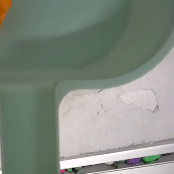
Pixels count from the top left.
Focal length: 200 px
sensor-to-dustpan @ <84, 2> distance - 5.0 inches.
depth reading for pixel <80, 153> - 7.1 inches.
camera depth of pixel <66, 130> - 6.6 inches.
